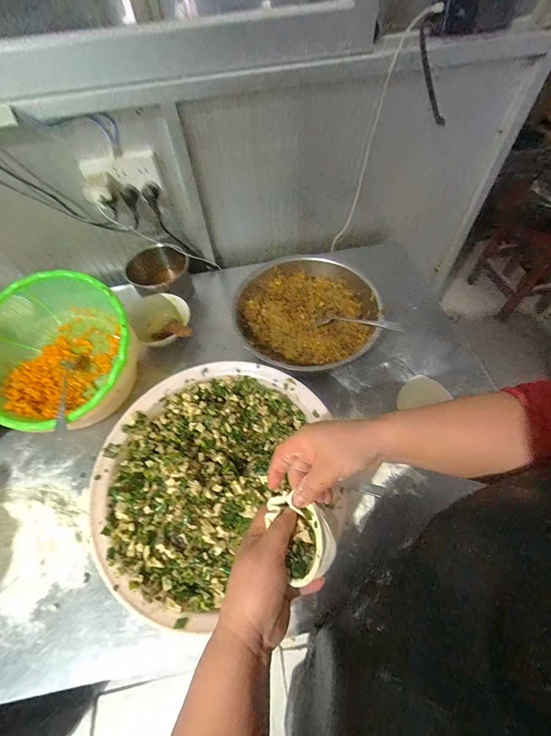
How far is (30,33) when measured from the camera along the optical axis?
50.9 centimetres

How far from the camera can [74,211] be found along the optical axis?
70.7 cm

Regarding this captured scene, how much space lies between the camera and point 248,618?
0.26 m

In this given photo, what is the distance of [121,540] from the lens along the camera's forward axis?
43.5 cm

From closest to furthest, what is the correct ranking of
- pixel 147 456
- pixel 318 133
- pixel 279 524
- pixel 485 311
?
pixel 279 524
pixel 147 456
pixel 318 133
pixel 485 311

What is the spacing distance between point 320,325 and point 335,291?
10.0cm

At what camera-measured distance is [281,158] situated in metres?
0.74

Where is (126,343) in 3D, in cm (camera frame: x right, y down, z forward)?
(-27.2, -4.5, 59.1)

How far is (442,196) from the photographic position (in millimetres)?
1037

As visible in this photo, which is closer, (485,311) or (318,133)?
(318,133)

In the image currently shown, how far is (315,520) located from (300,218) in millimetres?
799

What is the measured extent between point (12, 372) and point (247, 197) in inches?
25.68

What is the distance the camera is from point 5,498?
22.50 inches

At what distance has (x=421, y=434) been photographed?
1.013 ft

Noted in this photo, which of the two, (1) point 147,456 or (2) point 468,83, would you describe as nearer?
(1) point 147,456

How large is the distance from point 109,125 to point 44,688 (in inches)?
35.83

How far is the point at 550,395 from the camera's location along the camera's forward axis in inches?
11.74

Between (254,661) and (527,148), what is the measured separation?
2.01 m

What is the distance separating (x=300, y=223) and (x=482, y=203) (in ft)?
4.19

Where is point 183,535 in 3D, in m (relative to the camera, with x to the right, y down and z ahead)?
(-0.121, 0.220, 0.427)

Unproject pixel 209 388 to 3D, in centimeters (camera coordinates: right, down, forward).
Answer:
(-11.4, 3.6, 56.1)

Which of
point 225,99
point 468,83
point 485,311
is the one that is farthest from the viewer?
point 485,311

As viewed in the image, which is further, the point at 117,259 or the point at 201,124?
the point at 117,259
